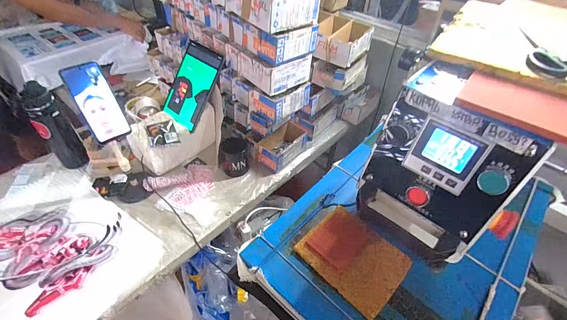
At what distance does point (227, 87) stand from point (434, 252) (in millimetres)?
751

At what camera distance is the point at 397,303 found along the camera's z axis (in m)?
0.48

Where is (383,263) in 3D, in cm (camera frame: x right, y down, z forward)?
(17.9, 18.4, 52.1)

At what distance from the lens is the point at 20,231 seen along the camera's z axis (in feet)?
2.53

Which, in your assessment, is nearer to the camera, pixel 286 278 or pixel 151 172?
pixel 286 278

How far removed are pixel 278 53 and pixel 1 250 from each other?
84.6 centimetres

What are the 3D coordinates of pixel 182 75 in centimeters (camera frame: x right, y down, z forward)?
(-32.4, -26.9, 93.7)

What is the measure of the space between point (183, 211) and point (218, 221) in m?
0.11

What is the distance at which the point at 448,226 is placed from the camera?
1.172 feet

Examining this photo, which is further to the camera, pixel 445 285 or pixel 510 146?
pixel 445 285

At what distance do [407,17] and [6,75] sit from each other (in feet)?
6.68

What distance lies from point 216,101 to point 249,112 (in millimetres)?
130

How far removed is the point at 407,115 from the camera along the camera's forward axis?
34.9 cm

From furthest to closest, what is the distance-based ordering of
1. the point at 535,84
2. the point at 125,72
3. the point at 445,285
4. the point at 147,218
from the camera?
the point at 125,72 → the point at 147,218 → the point at 445,285 → the point at 535,84

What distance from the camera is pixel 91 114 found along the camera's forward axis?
64.5 cm

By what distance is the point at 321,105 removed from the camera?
1.05m

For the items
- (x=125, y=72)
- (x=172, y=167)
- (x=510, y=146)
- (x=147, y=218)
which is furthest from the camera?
(x=125, y=72)

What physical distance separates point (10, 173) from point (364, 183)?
1.07 metres

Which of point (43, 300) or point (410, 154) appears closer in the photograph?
point (410, 154)

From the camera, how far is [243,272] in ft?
1.74

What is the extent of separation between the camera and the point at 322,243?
534 millimetres

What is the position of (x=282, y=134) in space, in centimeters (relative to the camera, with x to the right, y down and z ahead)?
(-0.5, -8.8, 100.2)

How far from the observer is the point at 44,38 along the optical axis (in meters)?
1.37
